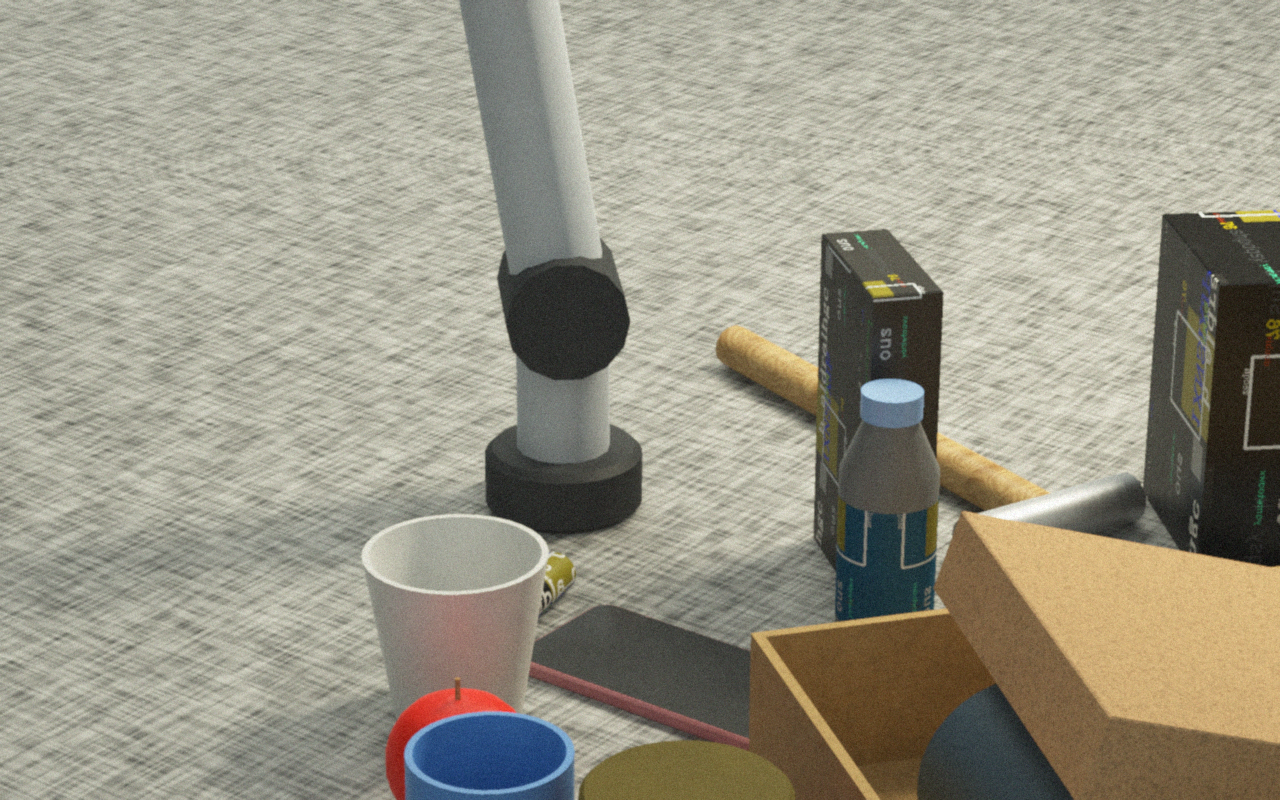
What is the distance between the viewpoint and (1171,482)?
5.427ft

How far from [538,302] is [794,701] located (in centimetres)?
35.1

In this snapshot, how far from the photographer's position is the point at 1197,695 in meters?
1.233

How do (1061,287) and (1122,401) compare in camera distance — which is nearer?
(1122,401)

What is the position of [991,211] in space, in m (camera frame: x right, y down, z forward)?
(0.241, -0.129, 2.147)

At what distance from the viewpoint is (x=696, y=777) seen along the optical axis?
3.889 feet

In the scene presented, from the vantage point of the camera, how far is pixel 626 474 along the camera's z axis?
1663 mm

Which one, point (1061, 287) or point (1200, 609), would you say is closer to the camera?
point (1200, 609)

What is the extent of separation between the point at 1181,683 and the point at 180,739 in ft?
1.575

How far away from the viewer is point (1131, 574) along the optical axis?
1.335 m

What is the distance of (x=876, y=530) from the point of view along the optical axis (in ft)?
4.925

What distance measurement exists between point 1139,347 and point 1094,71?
59.2 cm

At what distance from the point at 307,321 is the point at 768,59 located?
2.157 ft

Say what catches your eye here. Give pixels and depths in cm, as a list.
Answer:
- cup (456, 621): 141.7 cm

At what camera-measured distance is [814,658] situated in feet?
4.585

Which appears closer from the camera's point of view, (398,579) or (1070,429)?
(398,579)

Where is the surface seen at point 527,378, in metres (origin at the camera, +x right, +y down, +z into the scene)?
(-0.059, -0.011, 1.652)

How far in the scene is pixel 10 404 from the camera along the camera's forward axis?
5.986 ft
